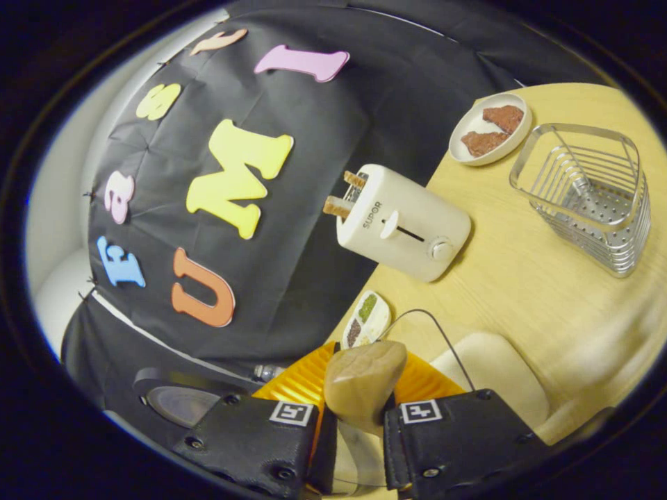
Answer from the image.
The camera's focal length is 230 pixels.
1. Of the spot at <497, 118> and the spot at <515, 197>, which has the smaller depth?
the spot at <515, 197>
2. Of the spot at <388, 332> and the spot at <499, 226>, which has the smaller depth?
the spot at <499, 226>
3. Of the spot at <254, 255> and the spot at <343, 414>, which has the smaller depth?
the spot at <343, 414>
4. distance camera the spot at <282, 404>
0.064 meters
